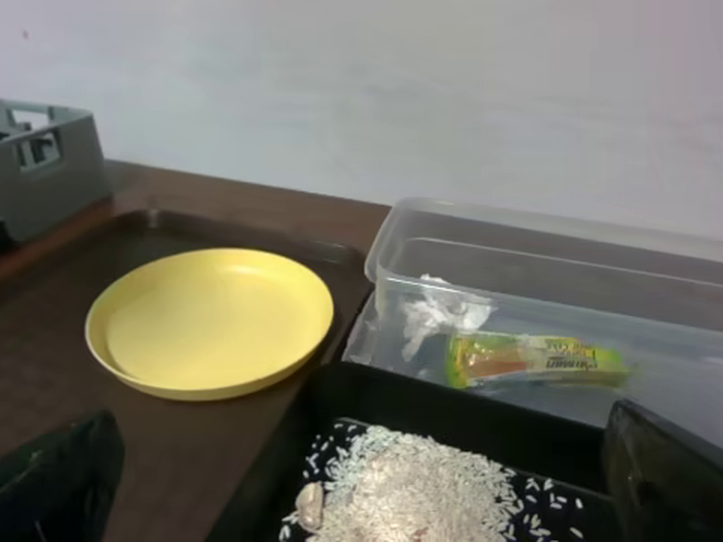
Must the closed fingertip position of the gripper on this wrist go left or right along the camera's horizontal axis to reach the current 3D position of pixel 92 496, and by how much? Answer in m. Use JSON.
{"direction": "left", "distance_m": 0.047}

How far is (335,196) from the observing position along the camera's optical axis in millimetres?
646

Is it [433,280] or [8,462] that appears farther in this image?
[433,280]

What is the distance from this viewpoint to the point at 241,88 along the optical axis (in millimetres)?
615

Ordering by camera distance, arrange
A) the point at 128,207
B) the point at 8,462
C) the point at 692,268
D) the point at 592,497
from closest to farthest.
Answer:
the point at 8,462 → the point at 592,497 → the point at 692,268 → the point at 128,207

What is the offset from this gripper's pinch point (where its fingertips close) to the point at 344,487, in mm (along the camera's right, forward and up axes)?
(-8, 175, -85)

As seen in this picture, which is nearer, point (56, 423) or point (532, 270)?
point (56, 423)

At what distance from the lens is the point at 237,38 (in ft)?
1.931

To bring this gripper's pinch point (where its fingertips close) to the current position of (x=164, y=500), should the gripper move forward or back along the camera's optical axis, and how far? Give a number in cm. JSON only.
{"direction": "forward", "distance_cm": 16.2}

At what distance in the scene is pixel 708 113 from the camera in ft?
1.598

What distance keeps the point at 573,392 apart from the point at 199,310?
0.952 ft

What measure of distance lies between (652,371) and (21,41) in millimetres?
868

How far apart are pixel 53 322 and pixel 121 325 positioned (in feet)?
0.185

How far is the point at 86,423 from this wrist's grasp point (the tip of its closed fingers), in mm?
49

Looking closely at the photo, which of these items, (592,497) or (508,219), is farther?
(508,219)

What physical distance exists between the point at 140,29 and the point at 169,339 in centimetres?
46.3

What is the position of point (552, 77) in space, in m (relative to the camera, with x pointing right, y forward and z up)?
(0.200, 0.512, 0.203)

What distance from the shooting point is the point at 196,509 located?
0.254 meters

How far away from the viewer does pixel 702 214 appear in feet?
1.736

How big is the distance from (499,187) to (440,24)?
0.191 meters

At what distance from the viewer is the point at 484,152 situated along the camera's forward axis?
1.858ft

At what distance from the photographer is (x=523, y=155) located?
55.6 cm

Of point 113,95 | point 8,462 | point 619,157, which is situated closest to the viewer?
point 8,462

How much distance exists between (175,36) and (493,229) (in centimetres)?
48.7

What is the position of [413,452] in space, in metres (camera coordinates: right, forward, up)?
(0.031, 0.294, -0.109)

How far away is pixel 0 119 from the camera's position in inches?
23.67

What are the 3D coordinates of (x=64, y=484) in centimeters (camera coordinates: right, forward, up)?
(-5.0, 8.0, -3.6)
